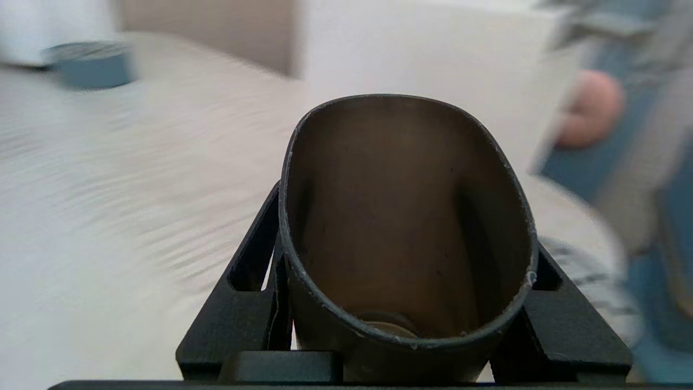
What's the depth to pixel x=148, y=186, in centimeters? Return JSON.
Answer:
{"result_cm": 44.8}
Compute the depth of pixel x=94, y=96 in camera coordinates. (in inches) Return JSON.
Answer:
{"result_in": 26.4}
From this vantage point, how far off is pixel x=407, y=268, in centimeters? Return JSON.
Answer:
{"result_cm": 15.5}
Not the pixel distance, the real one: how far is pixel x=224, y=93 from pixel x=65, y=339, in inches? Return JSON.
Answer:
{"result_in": 22.6}
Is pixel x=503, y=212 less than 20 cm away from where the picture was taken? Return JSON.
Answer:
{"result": true}
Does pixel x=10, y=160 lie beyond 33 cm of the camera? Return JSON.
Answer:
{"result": true}
